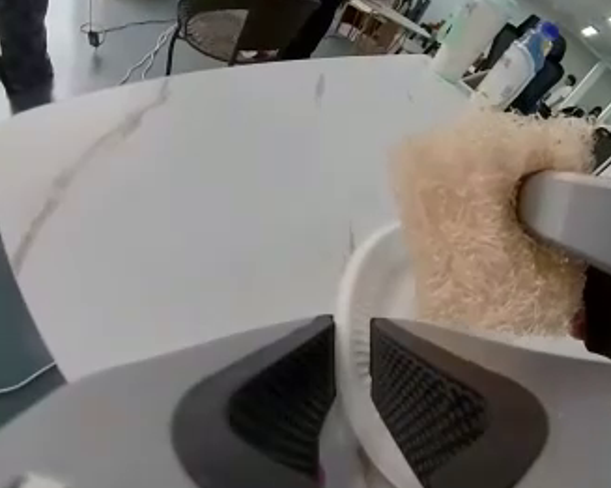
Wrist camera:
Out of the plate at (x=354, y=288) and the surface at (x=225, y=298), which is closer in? surface at (x=225, y=298)
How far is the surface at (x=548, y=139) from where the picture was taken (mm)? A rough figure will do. 77
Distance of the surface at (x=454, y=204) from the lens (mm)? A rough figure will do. 102
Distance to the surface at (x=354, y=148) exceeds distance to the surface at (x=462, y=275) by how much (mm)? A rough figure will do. 92
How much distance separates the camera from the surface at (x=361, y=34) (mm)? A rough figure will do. 2655
